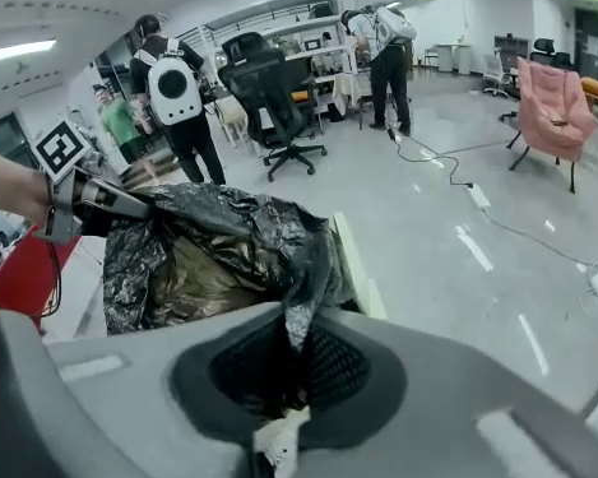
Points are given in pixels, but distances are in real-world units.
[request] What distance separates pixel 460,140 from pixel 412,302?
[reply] Straight line: 1817 mm.
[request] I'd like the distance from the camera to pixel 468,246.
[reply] Estimated at 829 mm.
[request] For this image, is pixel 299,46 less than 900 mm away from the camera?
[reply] No.
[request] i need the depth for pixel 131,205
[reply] Somewhere near 207 mm.
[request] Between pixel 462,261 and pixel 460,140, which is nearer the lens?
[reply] Should be pixel 462,261.
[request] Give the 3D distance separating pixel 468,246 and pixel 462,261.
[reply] approx 112 mm
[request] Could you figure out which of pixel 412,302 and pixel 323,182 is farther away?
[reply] Pixel 323,182 is farther.
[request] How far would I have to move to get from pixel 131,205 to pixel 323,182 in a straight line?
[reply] Roughly 1406 mm in a straight line.
